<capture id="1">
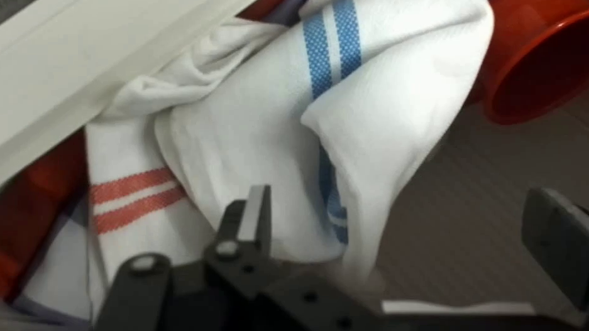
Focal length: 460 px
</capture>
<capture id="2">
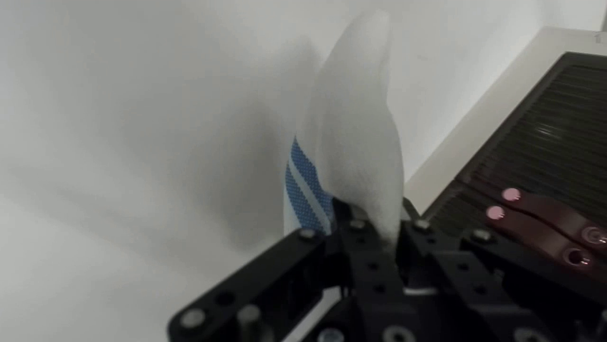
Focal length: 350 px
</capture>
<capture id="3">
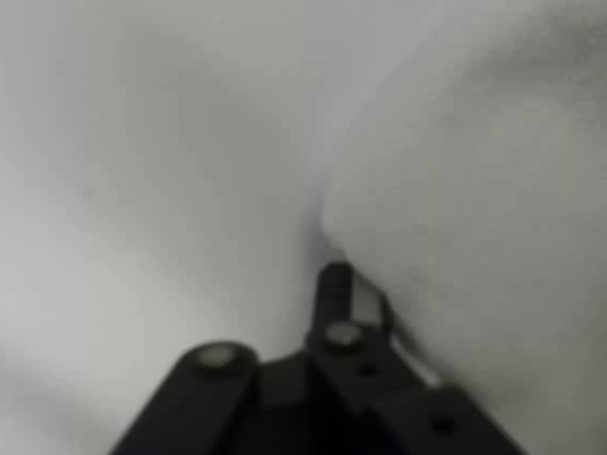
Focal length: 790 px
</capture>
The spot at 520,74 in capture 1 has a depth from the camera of 29.9 centimetres.
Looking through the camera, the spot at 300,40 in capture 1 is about 20.8 centimetres away.
